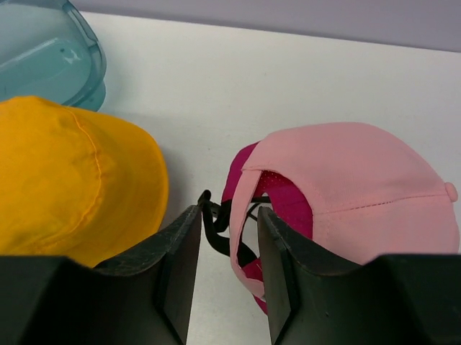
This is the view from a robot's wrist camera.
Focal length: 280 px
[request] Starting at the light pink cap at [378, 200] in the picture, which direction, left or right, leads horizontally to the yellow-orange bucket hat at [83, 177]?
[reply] left
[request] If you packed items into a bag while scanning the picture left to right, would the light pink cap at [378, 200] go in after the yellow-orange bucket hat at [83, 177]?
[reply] yes
